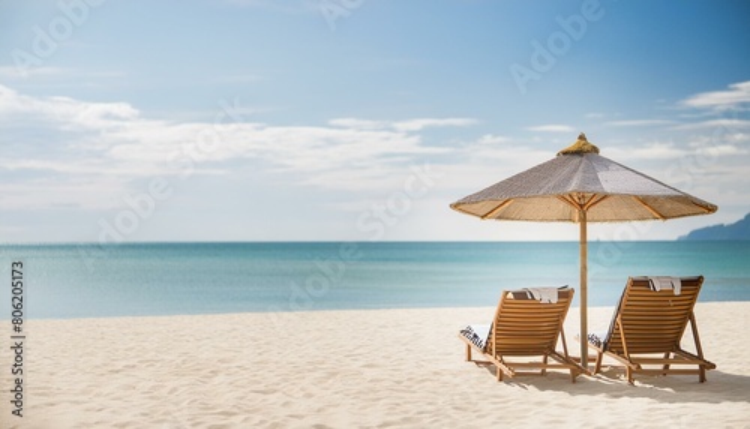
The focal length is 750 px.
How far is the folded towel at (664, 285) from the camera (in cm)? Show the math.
Opposite edges: (648, 283), (681, 286)
Real size: about 23.3 cm
Apparent size = sqrt((681 - 648)^2 + (286 - 283)^2) = 33 px
Distance = focal length * real size / apparent size = 750 * 23.3 / 33 = 529.5 cm
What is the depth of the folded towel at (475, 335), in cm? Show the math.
Opposite edges: (460, 331), (490, 331)
Real size: about 24.7 cm
Apparent size = 490 - 460 = 30 px
Distance = focal length * real size / apparent size = 750 * 24.7 / 30 = 617.5 cm
